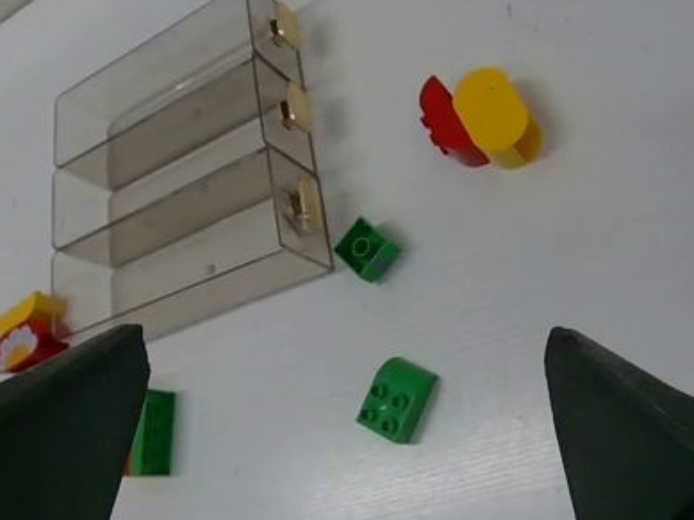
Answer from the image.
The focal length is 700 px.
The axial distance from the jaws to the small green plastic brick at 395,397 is 5.2 in.
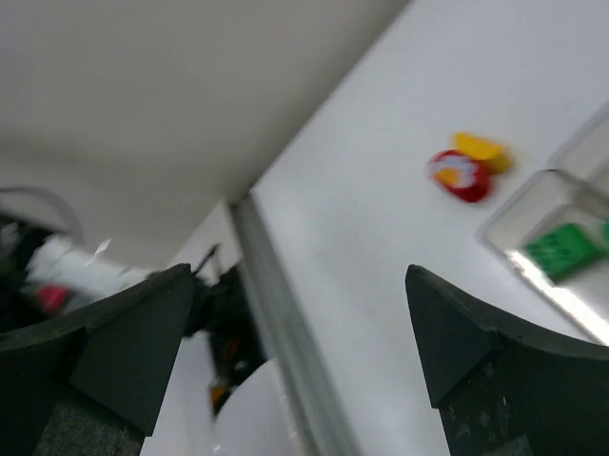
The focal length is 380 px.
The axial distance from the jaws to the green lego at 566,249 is 3.9 in.
